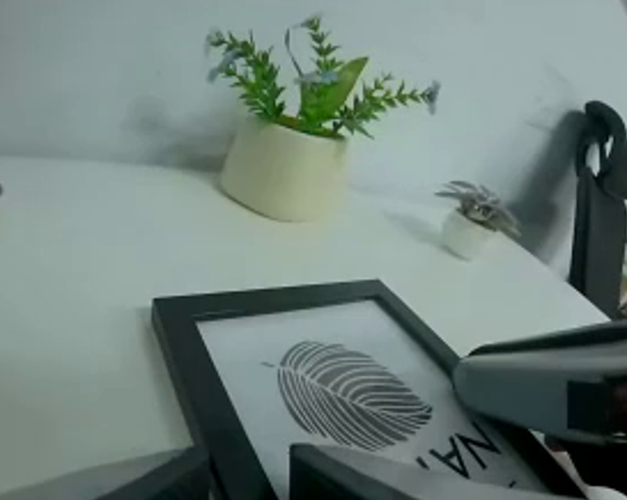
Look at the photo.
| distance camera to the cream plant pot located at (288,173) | 30 centimetres. |
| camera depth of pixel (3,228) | 17 centimetres. |
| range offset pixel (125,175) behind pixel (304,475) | 20 centimetres. |
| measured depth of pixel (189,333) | 14 centimetres. |
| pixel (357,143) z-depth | 46 centimetres. |
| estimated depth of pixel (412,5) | 39 centimetres. |
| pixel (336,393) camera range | 14 centimetres. |
